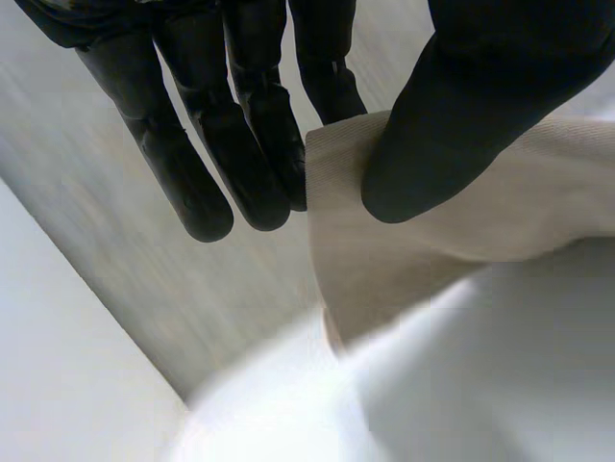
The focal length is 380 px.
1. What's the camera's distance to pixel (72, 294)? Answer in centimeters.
about 57.0 centimetres
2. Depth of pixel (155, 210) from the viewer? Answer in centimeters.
about 61.4 centimetres
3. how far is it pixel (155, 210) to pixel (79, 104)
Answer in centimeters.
about 19.6 centimetres
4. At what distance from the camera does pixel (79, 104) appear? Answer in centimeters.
about 58.0 centimetres
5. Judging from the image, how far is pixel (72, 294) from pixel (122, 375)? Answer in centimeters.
about 14.6 centimetres
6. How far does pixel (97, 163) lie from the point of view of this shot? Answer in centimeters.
about 59.6 centimetres
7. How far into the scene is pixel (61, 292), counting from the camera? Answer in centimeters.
about 55.2 centimetres
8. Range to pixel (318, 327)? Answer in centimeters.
about 55.2 centimetres
